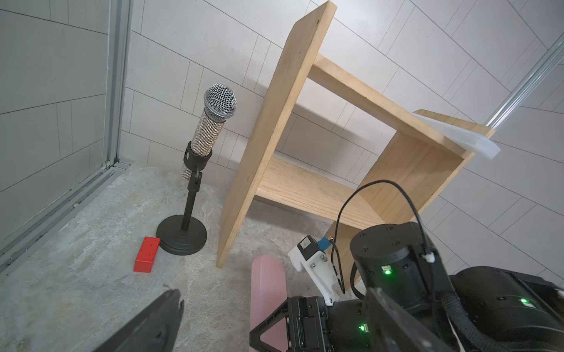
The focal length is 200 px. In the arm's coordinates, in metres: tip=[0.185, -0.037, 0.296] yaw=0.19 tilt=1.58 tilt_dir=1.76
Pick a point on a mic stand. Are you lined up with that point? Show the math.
Mic stand: at (181, 231)
Spot straight below the gripper: below the picture
Offset right in the picture ~ -0.106 m
Offset up in the picture ~ 0.296 m
Picture right, in the arm's axes = (cos(yaw), sin(yaw)) = (cos(0.19), sin(0.19)) = (0.982, 0.189)
Picture up, in the arm's axes = (-sin(yaw), cos(yaw)) = (-0.189, 0.982)
Move = offset right * picture right + offset up * picture up = -0.106 * (0.982, 0.189) + 0.296 * (-0.189, 0.982) = (-0.160, 0.271) m
Target = tip + move = (0.185, -0.037) + (-0.160, 0.271) = (0.025, 0.234) m
Distance to move = sqrt((-0.160)**2 + 0.271**2) = 0.315 m
Lined up (within 0.02 m)? 0.315 >= 0.02, so no
